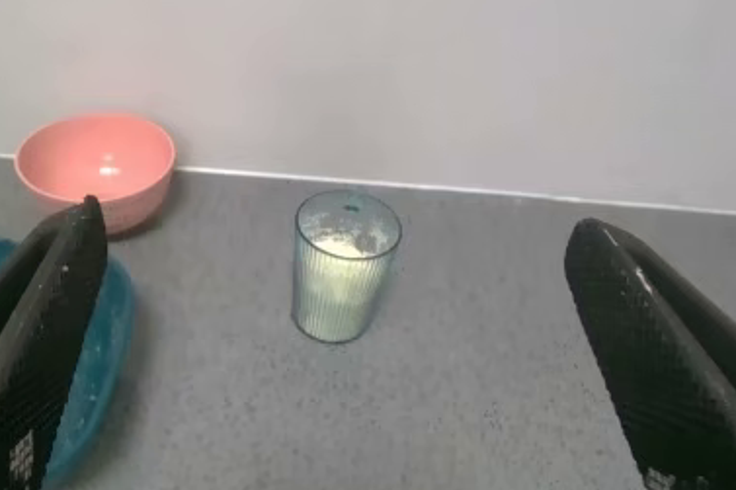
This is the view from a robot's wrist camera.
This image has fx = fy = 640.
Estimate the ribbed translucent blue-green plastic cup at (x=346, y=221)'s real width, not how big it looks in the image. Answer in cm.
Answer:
7.2 centimeters.
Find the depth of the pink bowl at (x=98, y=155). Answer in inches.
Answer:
25.6 inches.
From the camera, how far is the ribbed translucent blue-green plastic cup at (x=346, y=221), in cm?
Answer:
51.9 centimeters.
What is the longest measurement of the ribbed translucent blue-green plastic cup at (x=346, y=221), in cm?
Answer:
12.5 centimeters.
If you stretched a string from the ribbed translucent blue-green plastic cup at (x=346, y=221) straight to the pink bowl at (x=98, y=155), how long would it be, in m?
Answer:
0.286 meters.
